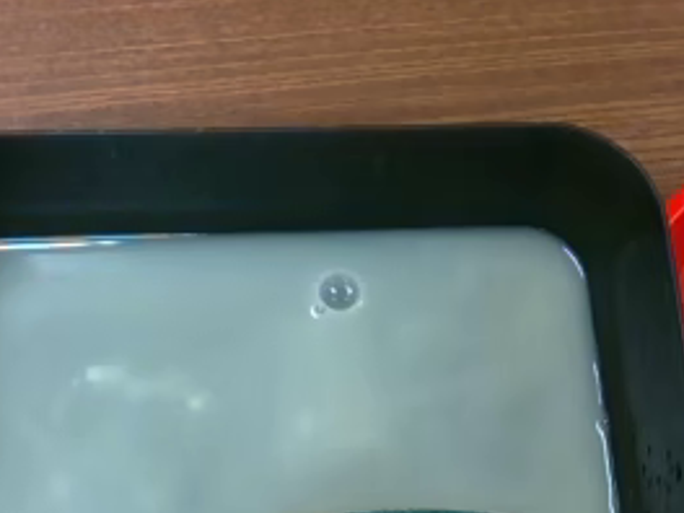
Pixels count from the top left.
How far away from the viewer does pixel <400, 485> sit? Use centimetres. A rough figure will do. 20 cm
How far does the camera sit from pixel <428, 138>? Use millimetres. 199 mm
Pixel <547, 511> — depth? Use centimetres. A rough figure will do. 20 cm
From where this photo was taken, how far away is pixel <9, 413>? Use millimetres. 211 mm
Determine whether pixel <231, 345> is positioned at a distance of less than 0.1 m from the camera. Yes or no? No
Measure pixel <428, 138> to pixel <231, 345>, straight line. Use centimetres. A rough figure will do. 7 cm
